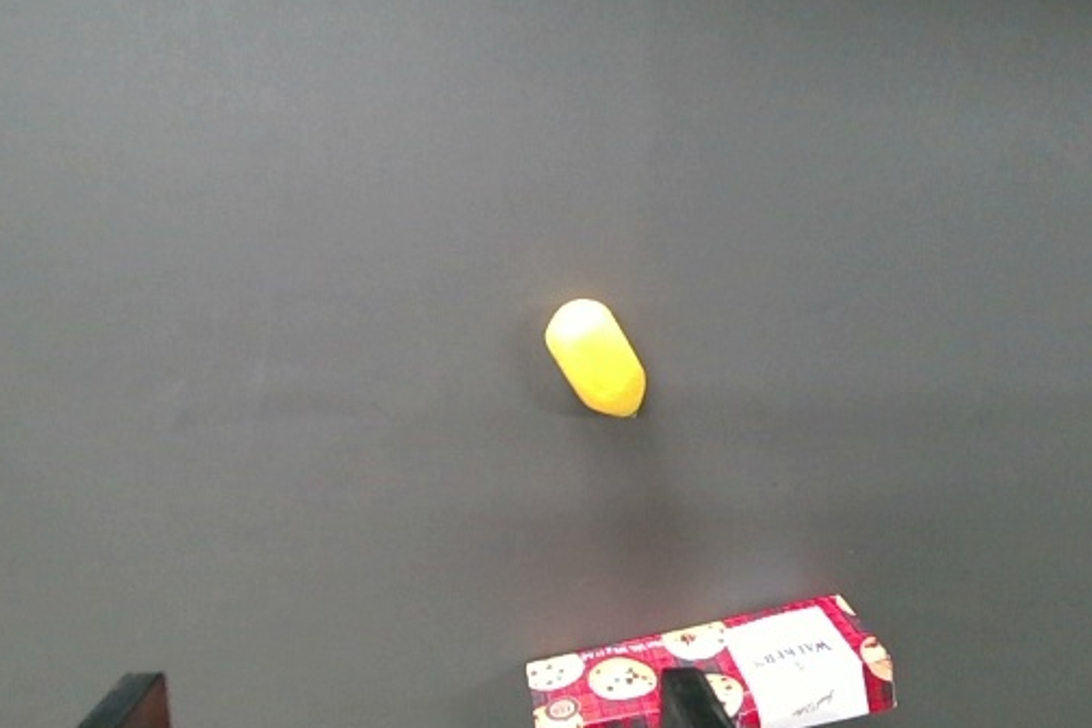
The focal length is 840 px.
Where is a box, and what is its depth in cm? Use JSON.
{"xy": [789, 668], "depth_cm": 55.6}
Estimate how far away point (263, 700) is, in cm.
63.6
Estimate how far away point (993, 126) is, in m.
0.550
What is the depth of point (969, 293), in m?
0.574
